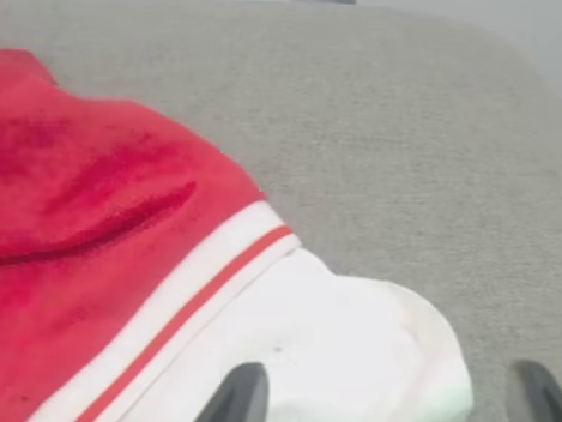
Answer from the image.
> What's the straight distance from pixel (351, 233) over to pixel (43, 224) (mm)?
Estimated: 112 mm.
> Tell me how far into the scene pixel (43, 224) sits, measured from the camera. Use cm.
It's about 18.1 cm away.
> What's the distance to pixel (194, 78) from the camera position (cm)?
Looks like 32.9 cm.
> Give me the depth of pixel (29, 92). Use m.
It's roughly 0.181 m from the lens.
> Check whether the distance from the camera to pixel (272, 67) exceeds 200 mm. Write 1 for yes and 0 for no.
1
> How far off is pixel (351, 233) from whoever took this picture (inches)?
9.4 in, roughly.
